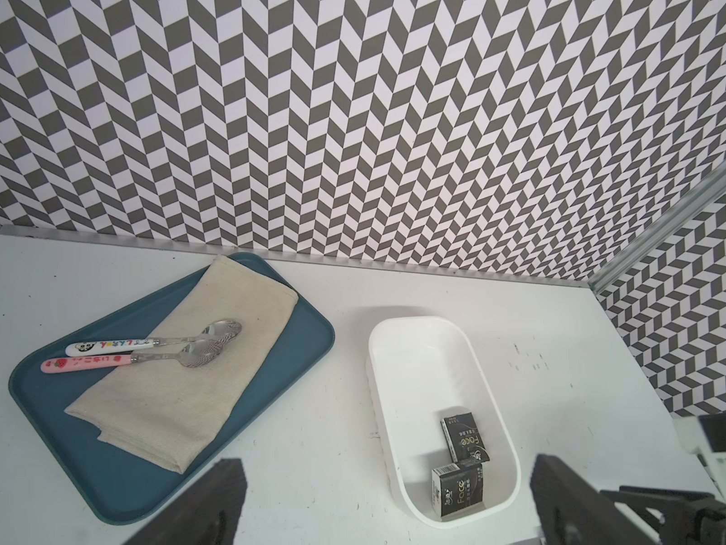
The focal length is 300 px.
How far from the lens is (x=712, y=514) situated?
0.252m

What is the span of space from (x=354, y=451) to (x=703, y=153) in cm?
76.0

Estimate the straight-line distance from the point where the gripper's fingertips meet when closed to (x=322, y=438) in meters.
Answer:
0.333

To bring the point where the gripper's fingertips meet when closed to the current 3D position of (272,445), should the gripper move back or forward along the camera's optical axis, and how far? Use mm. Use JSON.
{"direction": "forward", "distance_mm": 273}

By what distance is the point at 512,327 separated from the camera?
0.616 meters

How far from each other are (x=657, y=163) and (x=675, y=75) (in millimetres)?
161

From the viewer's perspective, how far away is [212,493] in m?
0.078

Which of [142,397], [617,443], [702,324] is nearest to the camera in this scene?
[142,397]

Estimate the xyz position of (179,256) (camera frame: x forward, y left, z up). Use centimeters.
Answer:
(49.2, 29.9, 2.3)

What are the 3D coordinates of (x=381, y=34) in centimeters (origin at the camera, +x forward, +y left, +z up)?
(34.8, -2.1, 24.9)

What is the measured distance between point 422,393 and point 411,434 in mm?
63

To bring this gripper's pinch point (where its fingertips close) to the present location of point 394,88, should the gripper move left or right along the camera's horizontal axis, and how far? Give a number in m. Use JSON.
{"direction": "right", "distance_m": 0.041}

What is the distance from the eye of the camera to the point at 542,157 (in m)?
0.504

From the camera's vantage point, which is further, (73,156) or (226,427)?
(73,156)

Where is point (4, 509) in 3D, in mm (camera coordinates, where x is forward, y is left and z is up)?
(277, 340, -209)

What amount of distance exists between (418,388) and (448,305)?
0.631 feet

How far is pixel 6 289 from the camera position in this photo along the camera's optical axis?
395 mm

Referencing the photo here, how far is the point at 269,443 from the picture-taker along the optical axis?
1.203 feet

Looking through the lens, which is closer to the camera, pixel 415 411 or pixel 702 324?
pixel 415 411

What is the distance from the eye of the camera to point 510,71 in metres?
0.398

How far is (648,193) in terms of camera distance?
598mm

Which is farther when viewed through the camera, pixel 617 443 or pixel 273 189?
pixel 617 443

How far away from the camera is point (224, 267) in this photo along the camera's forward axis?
45.1 cm

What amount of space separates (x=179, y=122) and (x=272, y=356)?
310 millimetres

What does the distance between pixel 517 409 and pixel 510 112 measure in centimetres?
43.0

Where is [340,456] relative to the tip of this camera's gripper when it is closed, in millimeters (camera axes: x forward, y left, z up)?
(287, 28, -167)

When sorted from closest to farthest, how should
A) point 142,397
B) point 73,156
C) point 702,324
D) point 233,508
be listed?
1. point 233,508
2. point 142,397
3. point 73,156
4. point 702,324
